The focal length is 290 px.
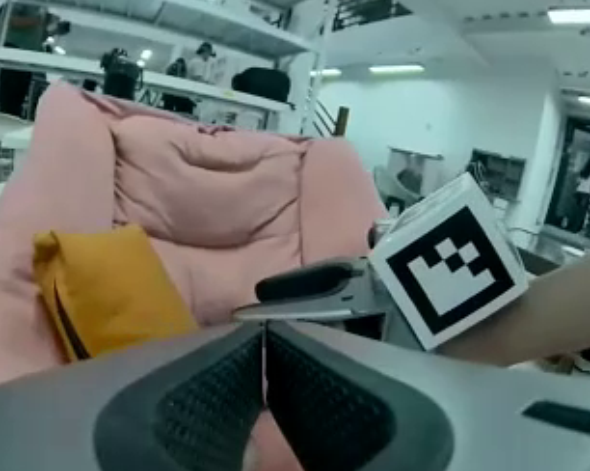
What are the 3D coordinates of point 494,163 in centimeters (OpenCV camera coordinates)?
(309.9, -98.9, 397.8)

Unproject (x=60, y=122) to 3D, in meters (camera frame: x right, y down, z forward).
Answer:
(-0.341, -0.151, 0.323)

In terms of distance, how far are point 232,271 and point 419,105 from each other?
5.30 m

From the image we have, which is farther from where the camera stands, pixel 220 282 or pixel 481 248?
pixel 220 282

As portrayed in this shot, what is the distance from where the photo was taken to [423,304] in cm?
14.9

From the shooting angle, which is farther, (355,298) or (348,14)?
(348,14)

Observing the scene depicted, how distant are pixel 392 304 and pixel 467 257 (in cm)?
4.6

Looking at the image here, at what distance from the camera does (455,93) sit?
4176 mm

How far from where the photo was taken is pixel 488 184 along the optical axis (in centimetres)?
408.9

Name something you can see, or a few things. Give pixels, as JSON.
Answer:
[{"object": "cushion", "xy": [107, 288]}]

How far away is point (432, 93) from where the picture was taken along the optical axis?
4.45 meters

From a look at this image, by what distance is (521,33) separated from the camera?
101.07 inches

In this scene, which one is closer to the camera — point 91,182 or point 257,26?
point 91,182

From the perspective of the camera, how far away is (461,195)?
136mm

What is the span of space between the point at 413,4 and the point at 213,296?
12.161 ft

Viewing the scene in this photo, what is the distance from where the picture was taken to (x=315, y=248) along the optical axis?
58.5 cm

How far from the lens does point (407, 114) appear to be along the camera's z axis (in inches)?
190.71

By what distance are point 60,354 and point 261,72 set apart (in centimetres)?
169.4
